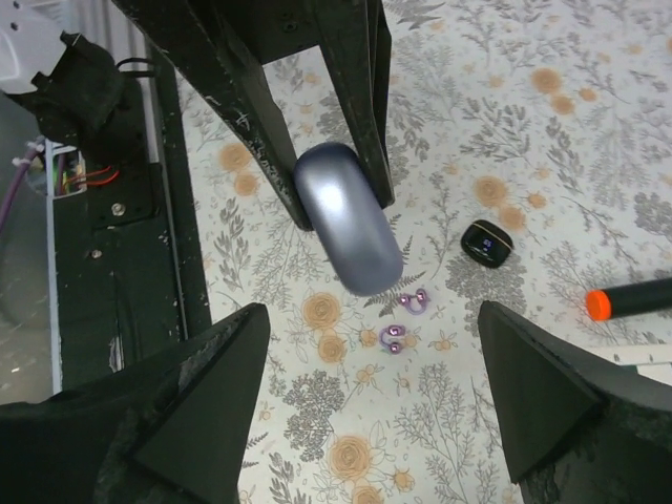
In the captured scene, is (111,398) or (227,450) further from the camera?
(227,450)

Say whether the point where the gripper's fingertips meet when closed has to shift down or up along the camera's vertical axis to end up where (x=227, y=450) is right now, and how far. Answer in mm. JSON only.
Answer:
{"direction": "down", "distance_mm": 29}

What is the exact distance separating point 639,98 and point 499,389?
596 millimetres

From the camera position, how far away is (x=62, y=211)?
1.768 feet

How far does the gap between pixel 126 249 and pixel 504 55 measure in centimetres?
52.4

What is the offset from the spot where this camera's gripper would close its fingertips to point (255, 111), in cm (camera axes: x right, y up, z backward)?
(-4.0, 6.9, -1.5)

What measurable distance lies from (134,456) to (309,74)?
579 mm

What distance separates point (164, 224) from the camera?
1.734ft

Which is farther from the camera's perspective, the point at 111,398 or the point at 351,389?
the point at 351,389

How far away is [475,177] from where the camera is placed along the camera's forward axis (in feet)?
1.723

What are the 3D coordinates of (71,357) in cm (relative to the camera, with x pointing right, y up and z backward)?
(-26.7, -10.7, -48.1)

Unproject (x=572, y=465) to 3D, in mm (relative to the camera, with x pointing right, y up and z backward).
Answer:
(42, -38, -77)

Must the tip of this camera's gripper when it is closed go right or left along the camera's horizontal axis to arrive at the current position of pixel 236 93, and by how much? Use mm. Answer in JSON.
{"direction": "left", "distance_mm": 46}

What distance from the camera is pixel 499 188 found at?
0.519 m

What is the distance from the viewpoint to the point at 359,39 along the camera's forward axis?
0.147 metres

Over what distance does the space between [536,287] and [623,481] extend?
45.2 cm

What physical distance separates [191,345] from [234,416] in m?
0.024

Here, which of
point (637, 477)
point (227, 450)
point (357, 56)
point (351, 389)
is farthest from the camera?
point (351, 389)

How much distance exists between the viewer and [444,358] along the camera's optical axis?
1.505 feet

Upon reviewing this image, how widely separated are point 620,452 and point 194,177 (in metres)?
0.540

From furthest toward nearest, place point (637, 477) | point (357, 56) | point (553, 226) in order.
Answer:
point (553, 226) → point (357, 56) → point (637, 477)

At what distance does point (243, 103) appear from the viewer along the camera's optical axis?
0.160 m

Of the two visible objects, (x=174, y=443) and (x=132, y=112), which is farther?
(x=132, y=112)

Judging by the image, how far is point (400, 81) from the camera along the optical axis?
1.894 feet

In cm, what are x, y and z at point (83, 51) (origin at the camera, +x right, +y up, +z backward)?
(-23.2, 18.5, -44.0)

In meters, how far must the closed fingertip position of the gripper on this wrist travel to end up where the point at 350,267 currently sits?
0.026

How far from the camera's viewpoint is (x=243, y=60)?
0.570 ft
